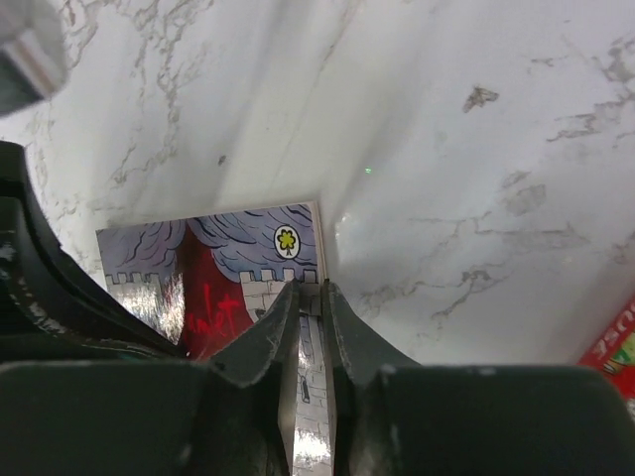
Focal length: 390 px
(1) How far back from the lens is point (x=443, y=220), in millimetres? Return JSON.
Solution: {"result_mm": 130}
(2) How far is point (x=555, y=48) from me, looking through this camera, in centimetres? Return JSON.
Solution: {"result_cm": 10.9}
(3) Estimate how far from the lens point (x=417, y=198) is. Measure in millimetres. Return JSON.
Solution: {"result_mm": 132}
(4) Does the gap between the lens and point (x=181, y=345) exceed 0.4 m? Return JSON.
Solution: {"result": false}
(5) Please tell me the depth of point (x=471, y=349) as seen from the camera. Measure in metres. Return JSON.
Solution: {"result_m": 0.132}
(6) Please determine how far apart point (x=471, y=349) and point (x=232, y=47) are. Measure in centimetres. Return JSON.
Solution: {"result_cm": 14.6}
